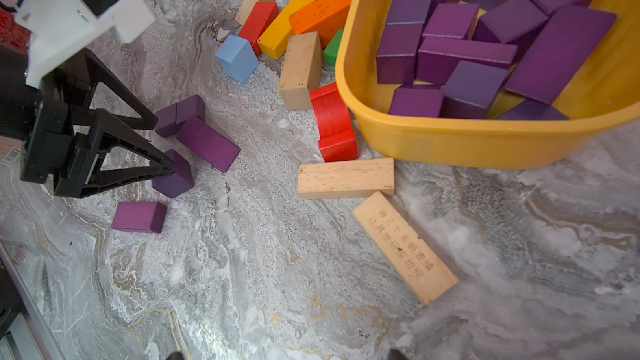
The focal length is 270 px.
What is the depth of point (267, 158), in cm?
26.0
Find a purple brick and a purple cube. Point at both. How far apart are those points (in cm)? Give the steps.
Purple brick: at (576, 30), depth ≈ 16.2 cm
Purple cube: at (140, 217), depth ≈ 27.7 cm
Difference in the image plane ≈ 34.5 cm
Depth difference = 27.7 - 16.2 = 11.5 cm
Distance = √(difference in the image plane² + depth difference²) = √(34.5² + 11.5²) = 36.4 cm
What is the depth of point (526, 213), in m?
0.17
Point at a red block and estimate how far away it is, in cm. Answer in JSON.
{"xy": [263, 13], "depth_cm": 30.7}
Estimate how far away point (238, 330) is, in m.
0.22
